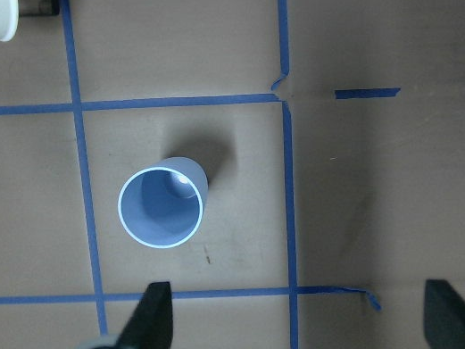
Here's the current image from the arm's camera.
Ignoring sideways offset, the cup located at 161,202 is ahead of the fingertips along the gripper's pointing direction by 307mm.
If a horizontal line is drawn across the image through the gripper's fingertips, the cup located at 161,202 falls above it.
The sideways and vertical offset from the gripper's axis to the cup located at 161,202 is 134mm to the left and 50mm down.
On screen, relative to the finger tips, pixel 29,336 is lower.
